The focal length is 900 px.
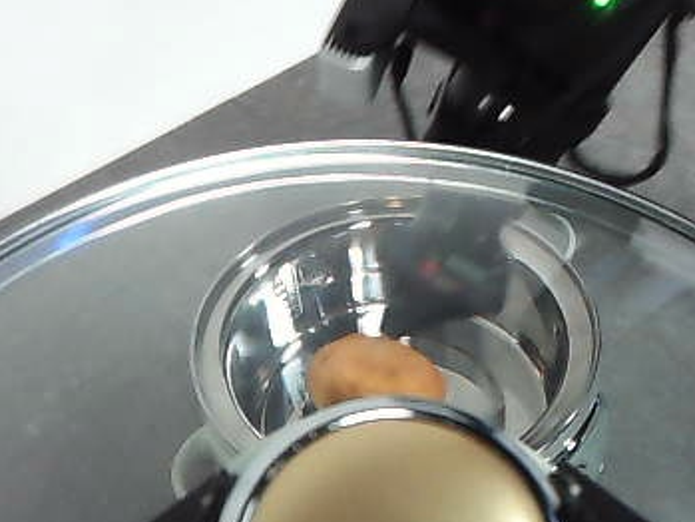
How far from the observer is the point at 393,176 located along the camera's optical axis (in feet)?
0.72

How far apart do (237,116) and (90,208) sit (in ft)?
2.36

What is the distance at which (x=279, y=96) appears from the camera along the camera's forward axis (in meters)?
0.93

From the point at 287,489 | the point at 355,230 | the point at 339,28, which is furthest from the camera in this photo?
the point at 339,28

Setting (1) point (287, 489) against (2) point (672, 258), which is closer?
(1) point (287, 489)

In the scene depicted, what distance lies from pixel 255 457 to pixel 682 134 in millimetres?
793

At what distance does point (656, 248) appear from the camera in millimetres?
204

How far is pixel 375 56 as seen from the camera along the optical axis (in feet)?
1.07

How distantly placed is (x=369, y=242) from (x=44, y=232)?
0.238 ft

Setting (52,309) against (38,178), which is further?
(38,178)

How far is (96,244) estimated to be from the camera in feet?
0.69

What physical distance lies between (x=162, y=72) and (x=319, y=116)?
153 millimetres

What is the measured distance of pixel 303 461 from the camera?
0.11 m

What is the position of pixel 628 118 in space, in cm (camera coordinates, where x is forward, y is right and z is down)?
(85.0, 26.5, -13.4)

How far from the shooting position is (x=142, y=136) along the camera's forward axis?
0.88 metres

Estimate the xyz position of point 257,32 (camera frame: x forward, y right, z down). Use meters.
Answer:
(0.909, -0.087, -0.223)

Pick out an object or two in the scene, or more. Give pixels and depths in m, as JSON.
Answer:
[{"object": "lid", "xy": [2, 435], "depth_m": 0.192}]

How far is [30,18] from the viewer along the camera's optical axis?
74.7 centimetres
